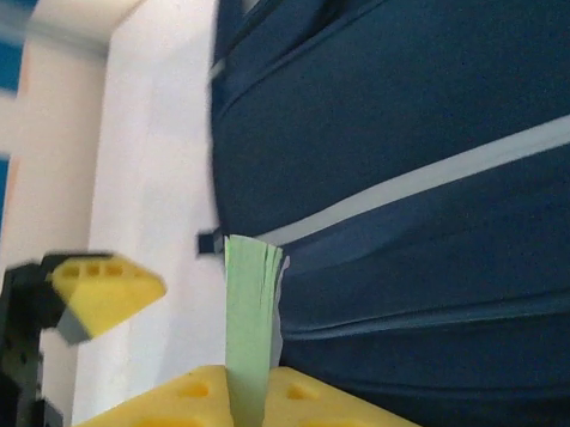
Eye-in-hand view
If I'm looking through this camera, how far away is the point at (442, 278)? -> roughly 20.0 centimetres
What's the distance to the point at (538, 346) from the camera position? -> roughly 19.0 centimetres
Of the point at (489, 365) and the point at (341, 56), which is a longer way from the camera? -> the point at (341, 56)
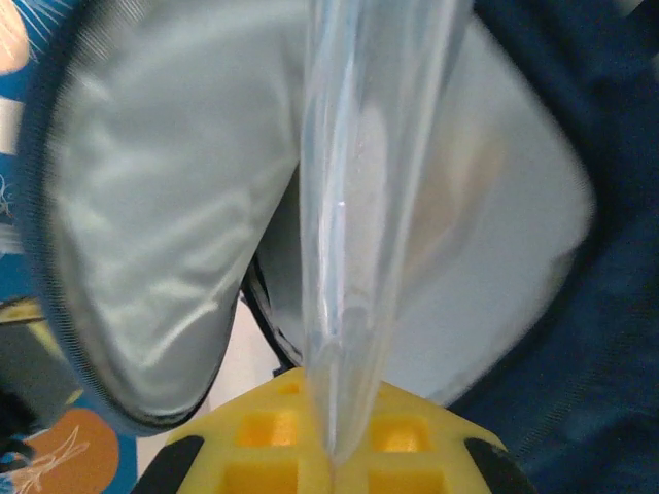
If I'm looking through this camera, how far away is the point at (42, 464)? -> roughly 68.9 centimetres
What's the distance to the point at (130, 363) from the camera position? -> roughly 19.7 centimetres
Of the point at (381, 394) and the point at (185, 404), which is a longer way from the camera? -> the point at (185, 404)
